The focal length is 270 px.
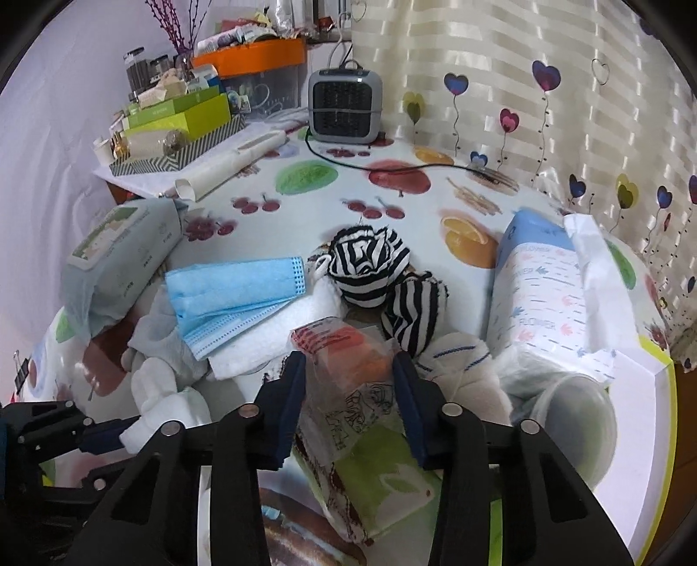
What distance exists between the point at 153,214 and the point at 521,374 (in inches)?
12.93

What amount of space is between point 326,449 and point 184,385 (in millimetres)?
97

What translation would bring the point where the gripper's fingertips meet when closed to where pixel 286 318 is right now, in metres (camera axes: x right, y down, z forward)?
(-0.039, -0.020, 0.039)

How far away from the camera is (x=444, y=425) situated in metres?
0.070

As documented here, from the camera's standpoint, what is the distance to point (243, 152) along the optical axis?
0.337 m

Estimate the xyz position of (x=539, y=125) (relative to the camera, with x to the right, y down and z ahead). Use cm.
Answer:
(38.1, -33.0, 34.9)

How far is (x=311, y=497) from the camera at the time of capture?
0.121 m

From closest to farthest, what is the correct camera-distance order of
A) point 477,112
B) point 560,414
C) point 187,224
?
point 560,414 → point 187,224 → point 477,112

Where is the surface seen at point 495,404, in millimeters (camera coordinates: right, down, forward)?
(70, 53, 104)

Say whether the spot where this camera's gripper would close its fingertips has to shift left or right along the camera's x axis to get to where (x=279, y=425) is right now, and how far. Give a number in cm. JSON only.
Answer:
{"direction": "left", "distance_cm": 2.1}

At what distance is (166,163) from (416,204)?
452 mm

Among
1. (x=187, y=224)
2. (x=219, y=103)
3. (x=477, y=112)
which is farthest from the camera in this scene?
(x=219, y=103)

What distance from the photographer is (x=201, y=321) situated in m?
0.137

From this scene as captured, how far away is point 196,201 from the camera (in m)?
0.301

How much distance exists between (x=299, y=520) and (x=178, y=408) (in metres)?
0.093

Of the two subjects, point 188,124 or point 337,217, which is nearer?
point 337,217

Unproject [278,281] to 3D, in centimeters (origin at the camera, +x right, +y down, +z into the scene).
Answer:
(-4.0, -0.6, 15.3)

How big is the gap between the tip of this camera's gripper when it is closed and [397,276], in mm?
75

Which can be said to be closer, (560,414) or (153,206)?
(560,414)

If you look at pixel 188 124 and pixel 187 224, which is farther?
pixel 188 124

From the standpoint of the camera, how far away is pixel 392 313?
17.0 cm

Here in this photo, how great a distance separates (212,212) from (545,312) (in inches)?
13.27

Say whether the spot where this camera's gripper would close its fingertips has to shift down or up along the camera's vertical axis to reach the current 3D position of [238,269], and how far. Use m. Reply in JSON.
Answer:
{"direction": "up", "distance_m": 0.049}

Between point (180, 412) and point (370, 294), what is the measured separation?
13.3cm

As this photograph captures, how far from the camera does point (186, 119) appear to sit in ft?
1.228

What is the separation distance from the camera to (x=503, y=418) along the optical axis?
10.0cm

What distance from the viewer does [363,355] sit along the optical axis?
11.2 centimetres
